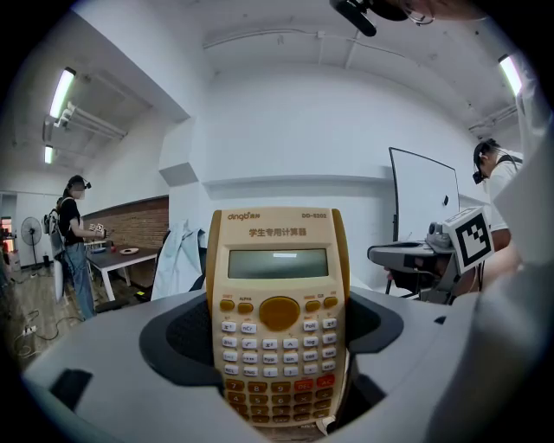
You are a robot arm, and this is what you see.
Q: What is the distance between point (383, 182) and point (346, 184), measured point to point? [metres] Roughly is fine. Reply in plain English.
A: 0.43 m
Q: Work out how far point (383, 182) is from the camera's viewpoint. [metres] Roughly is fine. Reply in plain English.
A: It's roughly 1.11 m from the lens.
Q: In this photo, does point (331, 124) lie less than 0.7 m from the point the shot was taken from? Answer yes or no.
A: No
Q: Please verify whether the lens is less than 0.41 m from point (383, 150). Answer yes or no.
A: No
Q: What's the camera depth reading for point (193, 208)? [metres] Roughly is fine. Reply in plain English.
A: 1.08 m from the camera.
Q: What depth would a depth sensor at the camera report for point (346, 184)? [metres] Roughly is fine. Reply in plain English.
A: 1.18 m, roughly.
